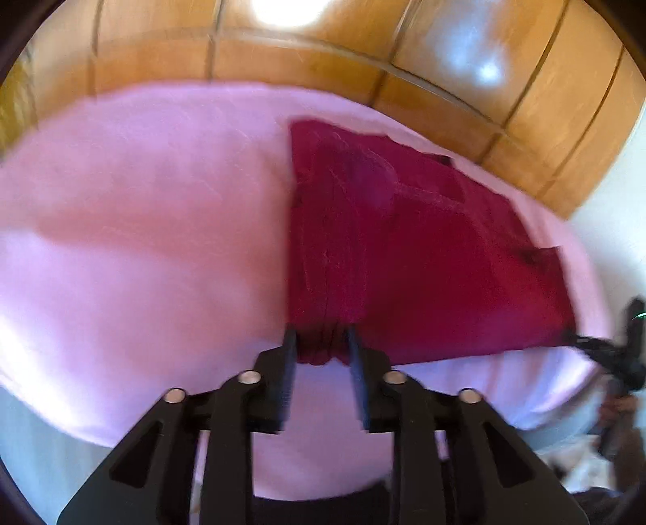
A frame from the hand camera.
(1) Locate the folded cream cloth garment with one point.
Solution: This photo doesn't show any folded cream cloth garment.
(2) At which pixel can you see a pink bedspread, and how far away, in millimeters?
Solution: (x=141, y=242), 159mm
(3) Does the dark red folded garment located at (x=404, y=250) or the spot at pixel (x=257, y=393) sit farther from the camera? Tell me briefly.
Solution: The farther one is the dark red folded garment located at (x=404, y=250).
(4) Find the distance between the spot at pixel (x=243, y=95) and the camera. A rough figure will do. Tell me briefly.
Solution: Its depth is about 373mm.
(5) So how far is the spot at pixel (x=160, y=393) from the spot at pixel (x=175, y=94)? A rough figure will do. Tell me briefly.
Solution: Roughly 510mm in a straight line.
